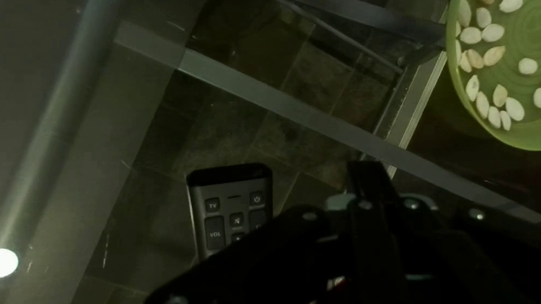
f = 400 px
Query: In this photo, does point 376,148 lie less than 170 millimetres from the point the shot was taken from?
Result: no
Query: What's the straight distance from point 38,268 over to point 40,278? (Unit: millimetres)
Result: 7 millimetres
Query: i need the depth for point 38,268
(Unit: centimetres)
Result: 26.5 centimetres
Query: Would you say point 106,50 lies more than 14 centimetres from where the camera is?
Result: yes
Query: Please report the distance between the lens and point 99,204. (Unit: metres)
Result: 0.263 metres
